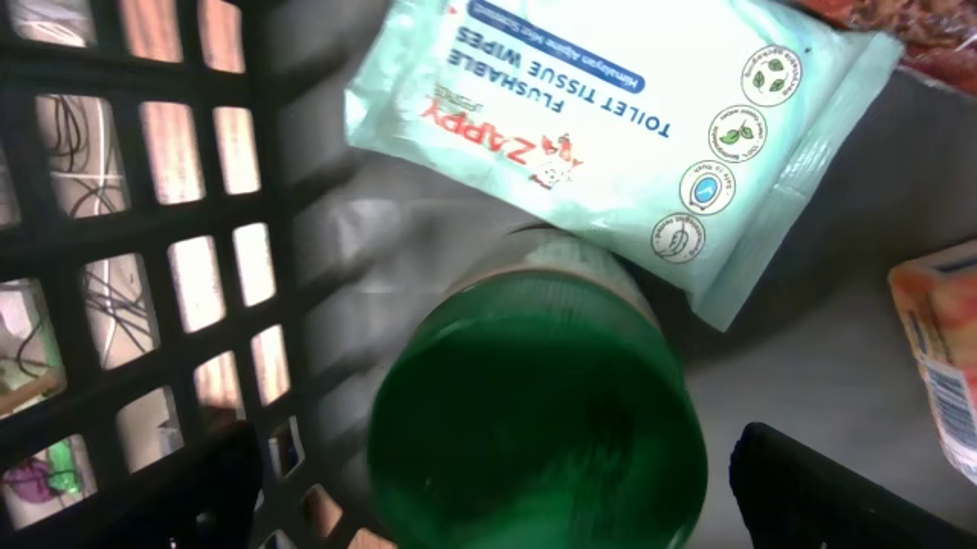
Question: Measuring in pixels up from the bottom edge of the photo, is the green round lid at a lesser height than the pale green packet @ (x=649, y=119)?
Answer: Yes.

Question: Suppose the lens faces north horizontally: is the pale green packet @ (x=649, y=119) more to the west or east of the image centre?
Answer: East.

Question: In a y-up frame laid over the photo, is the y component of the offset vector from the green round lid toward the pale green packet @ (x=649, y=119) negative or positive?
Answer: Positive.

